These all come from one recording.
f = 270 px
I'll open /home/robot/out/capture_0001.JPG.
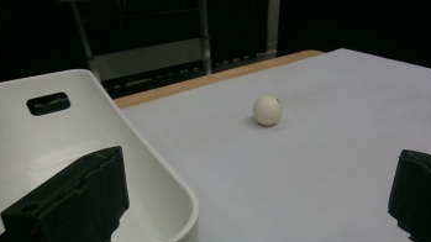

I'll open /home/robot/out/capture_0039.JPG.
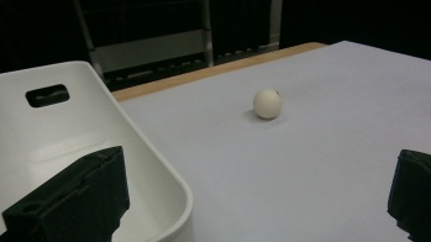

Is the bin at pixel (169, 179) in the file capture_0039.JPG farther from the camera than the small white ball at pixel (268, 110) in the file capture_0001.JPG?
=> no
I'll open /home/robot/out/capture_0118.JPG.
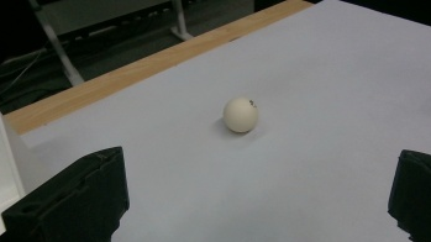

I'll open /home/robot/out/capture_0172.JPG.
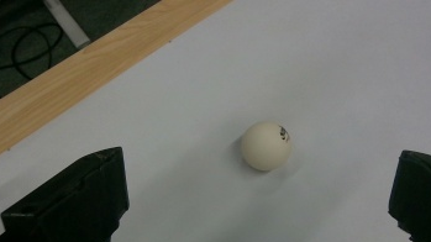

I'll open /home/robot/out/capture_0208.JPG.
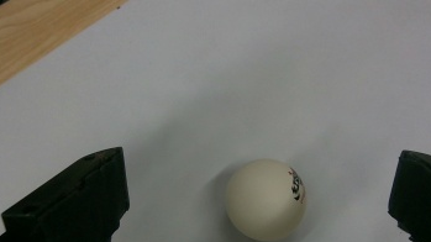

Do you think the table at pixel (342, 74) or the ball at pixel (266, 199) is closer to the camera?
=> ball
